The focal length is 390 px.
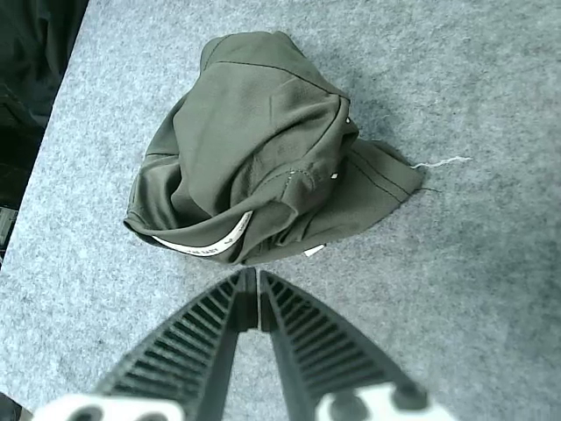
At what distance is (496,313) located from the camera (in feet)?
0.67

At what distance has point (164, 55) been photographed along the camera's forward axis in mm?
358

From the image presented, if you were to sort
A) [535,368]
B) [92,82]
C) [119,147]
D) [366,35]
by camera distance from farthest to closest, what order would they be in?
[92,82] → [119,147] → [366,35] → [535,368]

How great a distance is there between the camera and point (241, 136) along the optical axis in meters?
0.20

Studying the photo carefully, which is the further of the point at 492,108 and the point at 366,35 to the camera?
the point at 366,35

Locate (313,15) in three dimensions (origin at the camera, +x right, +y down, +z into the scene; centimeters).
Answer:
(2.5, -14.6, 29.5)

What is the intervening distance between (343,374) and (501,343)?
15.3 centimetres

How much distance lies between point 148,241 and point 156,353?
17.0cm

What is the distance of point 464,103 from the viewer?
9.17 inches

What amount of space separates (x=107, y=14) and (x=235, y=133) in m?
0.30

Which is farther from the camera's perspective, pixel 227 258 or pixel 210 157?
pixel 227 258

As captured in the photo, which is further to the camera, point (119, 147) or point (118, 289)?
point (119, 147)

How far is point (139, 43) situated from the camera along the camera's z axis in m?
0.38

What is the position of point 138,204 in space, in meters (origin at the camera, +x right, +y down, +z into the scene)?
(-0.093, -0.004, 0.262)

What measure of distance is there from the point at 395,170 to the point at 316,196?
0.05 meters

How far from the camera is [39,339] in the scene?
34.6 centimetres

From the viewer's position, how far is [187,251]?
0.24 metres

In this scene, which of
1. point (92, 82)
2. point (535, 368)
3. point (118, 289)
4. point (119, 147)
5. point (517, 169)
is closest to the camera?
point (535, 368)

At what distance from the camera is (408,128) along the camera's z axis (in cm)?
24.4

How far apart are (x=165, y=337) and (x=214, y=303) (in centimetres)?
1.8

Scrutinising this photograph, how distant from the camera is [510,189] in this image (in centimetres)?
21.4

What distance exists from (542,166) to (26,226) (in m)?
0.43

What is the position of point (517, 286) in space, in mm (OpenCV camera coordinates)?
(122, 38, 203)
